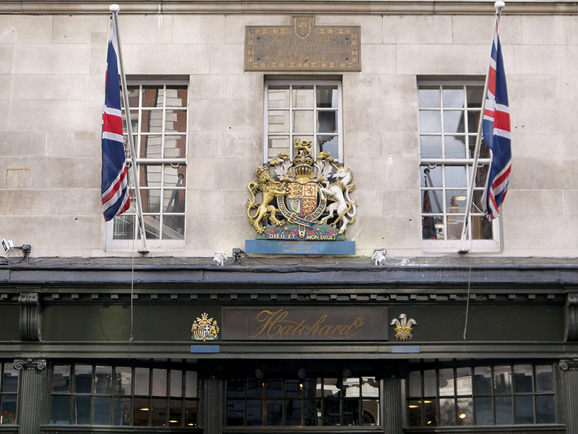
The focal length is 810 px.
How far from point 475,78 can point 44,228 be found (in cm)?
752

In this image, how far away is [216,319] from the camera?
12.6 metres

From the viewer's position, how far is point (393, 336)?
12617 millimetres

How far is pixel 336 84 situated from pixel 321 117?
629 millimetres

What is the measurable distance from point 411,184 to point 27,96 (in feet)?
21.4

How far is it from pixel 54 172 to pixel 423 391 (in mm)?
6981

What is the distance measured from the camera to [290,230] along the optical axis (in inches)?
512

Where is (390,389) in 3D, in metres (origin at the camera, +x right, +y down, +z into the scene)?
(1.62, 2.75, 12.94)

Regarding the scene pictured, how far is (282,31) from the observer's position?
1356 centimetres

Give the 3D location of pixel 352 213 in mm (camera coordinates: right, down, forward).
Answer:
(1015, -49, 13048)

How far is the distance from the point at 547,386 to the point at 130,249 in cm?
699

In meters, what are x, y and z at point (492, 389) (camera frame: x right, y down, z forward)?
(3.22, 2.72, 12.80)

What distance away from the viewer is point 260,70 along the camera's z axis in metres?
13.5

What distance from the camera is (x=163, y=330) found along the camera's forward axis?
12650 mm

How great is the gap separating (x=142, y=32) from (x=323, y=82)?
3.16 m

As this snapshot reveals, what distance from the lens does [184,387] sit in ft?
43.4

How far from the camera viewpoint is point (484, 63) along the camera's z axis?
13551 mm

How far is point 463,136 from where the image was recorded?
13.6 metres
